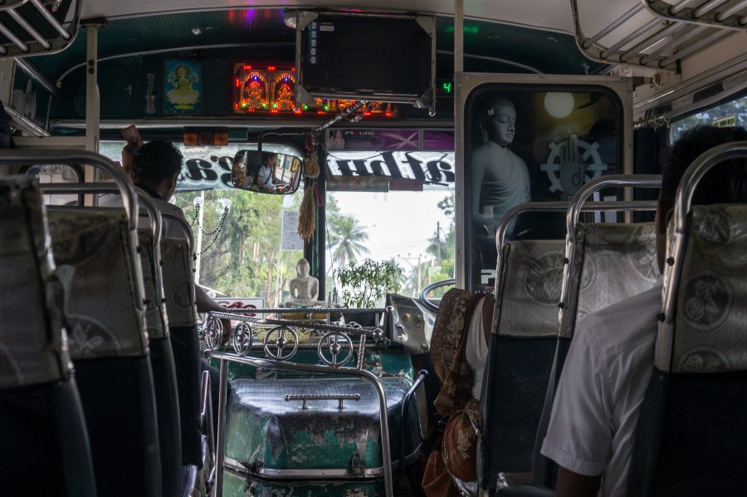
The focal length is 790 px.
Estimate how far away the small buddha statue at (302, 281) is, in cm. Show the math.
Opposite edges: (303, 258), (303, 305)
Physical size ≈ 38.8 cm
Apparent size = 305 − 258 = 47 px
Distance = focal length × physical size ÷ apparent size = 790 × 38.8 ÷ 47 = 652.2 cm
